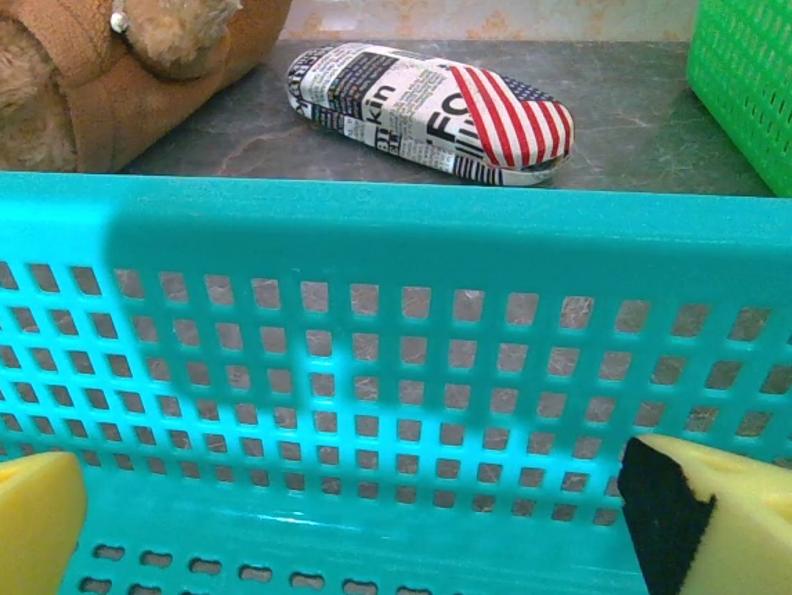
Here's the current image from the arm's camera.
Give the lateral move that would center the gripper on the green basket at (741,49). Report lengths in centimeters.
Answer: 18.1 right
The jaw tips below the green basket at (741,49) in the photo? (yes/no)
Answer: yes
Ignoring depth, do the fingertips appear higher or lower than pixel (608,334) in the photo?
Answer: lower
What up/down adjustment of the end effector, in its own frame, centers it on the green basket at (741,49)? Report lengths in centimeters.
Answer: 5.3 up
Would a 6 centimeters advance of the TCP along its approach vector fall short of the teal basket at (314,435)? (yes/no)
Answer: no
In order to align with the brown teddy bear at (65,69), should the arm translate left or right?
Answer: left
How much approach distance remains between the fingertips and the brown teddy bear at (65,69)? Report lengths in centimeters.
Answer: 16.4
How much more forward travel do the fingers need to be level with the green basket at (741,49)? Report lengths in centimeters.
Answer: 20.3
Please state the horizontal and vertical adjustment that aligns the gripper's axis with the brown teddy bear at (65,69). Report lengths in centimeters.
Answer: 11.8 left and 4.7 up
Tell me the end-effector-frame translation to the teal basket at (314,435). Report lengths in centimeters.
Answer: 0.9 left, 2.8 down and 3.7 forward
